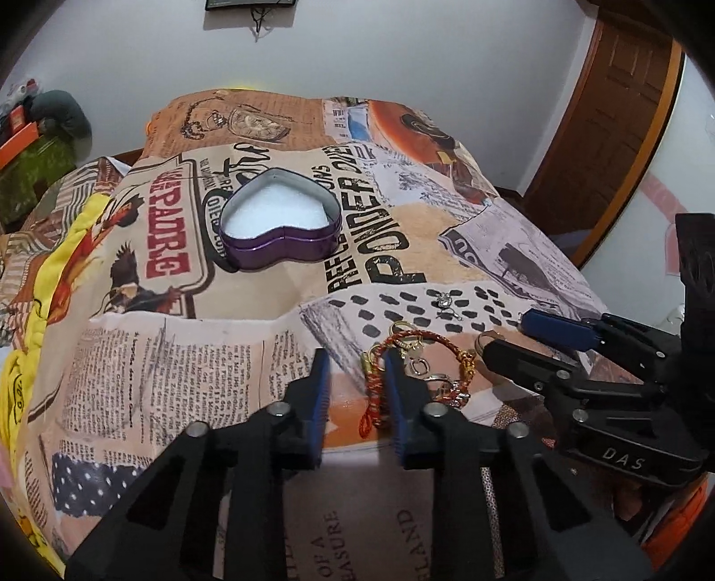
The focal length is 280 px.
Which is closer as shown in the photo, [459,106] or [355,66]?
[355,66]

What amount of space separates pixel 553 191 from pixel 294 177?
2114mm

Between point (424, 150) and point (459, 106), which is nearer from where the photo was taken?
point (424, 150)

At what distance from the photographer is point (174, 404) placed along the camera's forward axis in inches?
4.59

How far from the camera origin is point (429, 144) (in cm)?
57.8

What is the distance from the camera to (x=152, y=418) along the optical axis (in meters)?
0.11

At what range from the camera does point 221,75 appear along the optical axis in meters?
0.86

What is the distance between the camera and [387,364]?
11.0 cm

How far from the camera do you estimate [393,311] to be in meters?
0.17

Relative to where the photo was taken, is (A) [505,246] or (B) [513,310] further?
(A) [505,246]

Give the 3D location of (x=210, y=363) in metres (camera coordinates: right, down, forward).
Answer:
(-0.088, 0.045, 0.143)

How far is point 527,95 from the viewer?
1244mm

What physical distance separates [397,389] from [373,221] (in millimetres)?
194

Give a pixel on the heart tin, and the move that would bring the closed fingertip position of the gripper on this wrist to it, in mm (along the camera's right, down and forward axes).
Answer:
(279, 223), offset (-62, -87, 80)

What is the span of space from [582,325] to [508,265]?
148 millimetres

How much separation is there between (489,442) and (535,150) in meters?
2.37

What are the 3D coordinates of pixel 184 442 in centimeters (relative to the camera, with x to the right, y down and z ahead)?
(-4.9, 4.4, 5.7)

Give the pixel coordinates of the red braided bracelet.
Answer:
(418, 353)

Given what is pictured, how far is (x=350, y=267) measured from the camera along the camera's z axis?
0.648ft
